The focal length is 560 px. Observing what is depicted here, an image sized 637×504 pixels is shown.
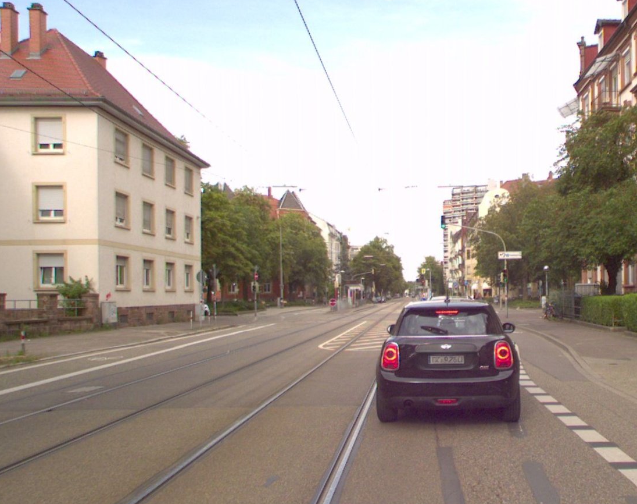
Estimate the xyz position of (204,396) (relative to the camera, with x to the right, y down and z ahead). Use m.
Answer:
(-1.70, 2.29, 9.38)

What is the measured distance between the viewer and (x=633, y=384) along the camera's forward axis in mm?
8333

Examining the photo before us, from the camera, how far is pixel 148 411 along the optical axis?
27.7ft

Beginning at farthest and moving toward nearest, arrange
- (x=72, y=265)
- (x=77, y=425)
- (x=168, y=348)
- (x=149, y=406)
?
1. (x=72, y=265)
2. (x=168, y=348)
3. (x=149, y=406)
4. (x=77, y=425)

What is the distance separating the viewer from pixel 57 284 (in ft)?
91.2

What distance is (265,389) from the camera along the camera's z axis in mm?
9617

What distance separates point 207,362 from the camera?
1431 centimetres

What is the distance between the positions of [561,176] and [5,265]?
81.6 feet

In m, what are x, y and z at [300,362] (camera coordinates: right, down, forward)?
(-0.30, 2.58, 13.40)

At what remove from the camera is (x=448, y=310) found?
21.0 feet

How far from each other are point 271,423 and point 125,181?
2575cm

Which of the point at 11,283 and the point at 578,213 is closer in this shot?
the point at 578,213

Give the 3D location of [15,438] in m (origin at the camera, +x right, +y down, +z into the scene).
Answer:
(-3.30, 2.11, 7.10)

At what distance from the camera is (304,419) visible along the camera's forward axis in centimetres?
709

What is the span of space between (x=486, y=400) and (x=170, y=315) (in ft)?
101

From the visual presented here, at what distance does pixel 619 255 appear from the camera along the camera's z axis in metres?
21.2

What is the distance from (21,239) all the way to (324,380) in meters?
22.2

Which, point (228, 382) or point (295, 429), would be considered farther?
point (228, 382)

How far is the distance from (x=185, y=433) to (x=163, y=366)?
7.22 m

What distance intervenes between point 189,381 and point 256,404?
2910 mm

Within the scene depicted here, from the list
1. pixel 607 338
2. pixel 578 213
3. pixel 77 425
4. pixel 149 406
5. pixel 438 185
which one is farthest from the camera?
pixel 438 185

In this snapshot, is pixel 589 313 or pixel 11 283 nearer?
pixel 589 313

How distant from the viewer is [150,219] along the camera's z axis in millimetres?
33276
